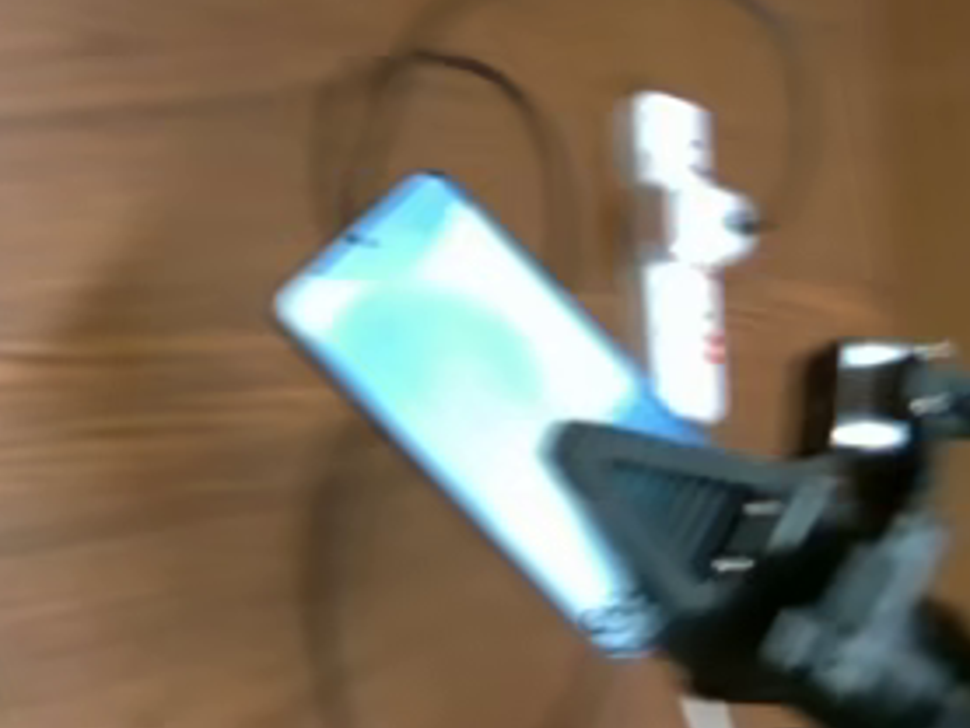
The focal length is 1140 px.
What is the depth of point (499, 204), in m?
0.643
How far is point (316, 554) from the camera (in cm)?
55.8
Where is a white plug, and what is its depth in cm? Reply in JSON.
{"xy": [695, 222], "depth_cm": 68.8}
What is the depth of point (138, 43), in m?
0.476
